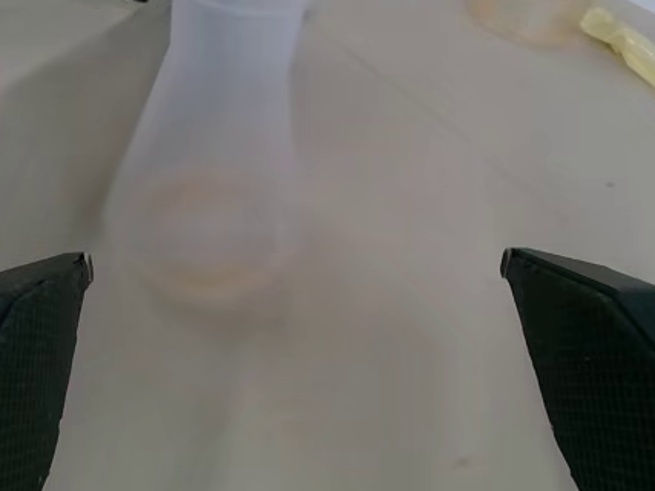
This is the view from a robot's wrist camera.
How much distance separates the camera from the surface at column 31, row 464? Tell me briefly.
The range from the camera to the surface at column 31, row 464 is 0.072m.
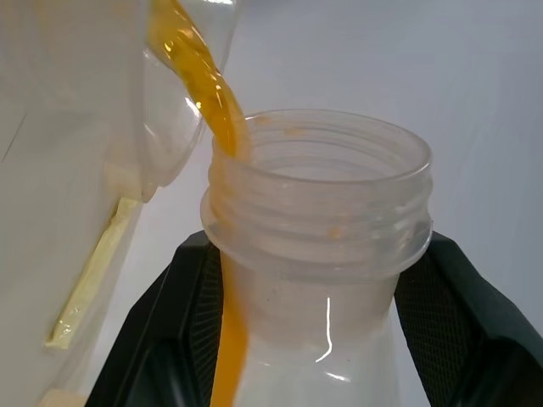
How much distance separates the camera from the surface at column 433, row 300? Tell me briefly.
The range from the camera to the surface at column 433, row 300 is 0.070m.
